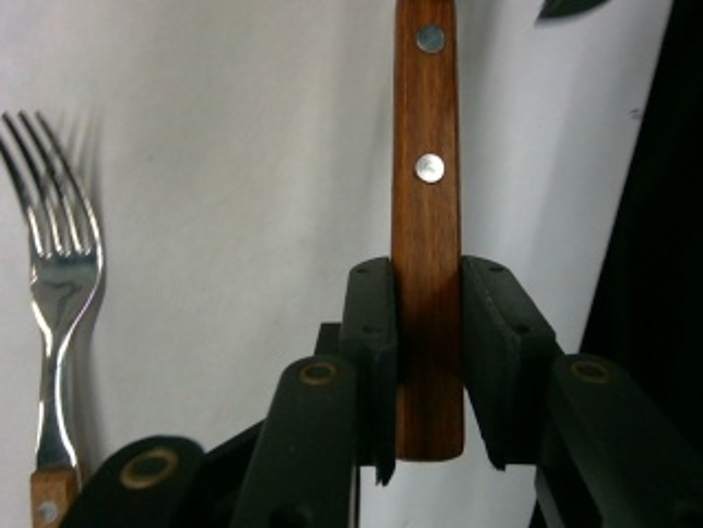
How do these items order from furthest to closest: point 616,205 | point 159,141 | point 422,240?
point 159,141, point 616,205, point 422,240

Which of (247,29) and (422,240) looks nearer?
(422,240)

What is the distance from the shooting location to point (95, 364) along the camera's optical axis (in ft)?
0.513

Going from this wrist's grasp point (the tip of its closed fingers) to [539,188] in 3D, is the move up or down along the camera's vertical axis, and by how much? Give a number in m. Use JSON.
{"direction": "up", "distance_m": 0.030}

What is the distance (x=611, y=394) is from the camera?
0.059m

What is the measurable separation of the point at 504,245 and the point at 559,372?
0.080 m

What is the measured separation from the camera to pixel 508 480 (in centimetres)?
13.7

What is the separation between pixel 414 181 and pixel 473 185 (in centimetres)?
5.7

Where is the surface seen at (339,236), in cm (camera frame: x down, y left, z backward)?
(-0.8, 0.3, -14.6)

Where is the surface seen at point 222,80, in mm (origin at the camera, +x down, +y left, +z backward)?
(-58, 40, -153)

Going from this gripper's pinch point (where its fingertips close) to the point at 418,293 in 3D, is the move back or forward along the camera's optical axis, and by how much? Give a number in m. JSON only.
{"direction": "back", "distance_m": 0.023}

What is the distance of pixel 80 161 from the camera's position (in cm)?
15.9

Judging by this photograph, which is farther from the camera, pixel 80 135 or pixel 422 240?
pixel 80 135

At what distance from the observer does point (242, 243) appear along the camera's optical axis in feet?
0.494

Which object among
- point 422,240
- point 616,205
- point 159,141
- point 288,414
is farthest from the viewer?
point 159,141

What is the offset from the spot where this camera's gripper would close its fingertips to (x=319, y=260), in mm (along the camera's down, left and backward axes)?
(-9, 27, -34)

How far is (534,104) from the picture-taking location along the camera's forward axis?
0.455ft

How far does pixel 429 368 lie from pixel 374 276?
2.0 cm

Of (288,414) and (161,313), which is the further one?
(161,313)

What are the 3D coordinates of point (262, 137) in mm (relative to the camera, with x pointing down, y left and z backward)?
(-39, 27, -151)

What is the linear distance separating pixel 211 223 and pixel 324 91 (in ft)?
0.176

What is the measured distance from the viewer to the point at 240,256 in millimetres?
151

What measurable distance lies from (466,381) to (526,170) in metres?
0.079

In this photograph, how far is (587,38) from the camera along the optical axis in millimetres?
137

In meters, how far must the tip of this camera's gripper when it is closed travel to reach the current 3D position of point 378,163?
0.051

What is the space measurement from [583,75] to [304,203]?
9.2 cm

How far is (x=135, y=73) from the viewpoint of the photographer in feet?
0.517
